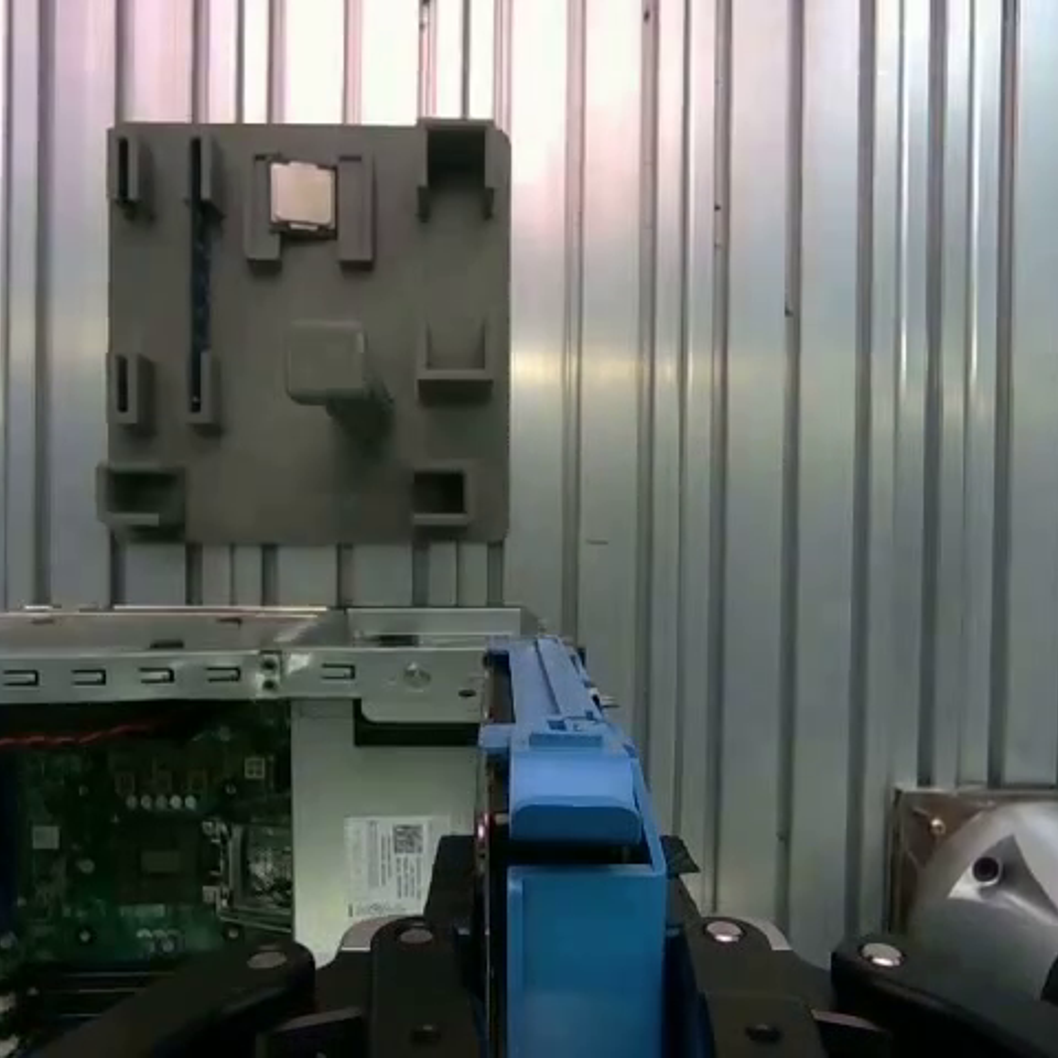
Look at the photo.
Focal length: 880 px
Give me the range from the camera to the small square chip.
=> 44.5 centimeters
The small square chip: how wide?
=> 3.2 centimeters
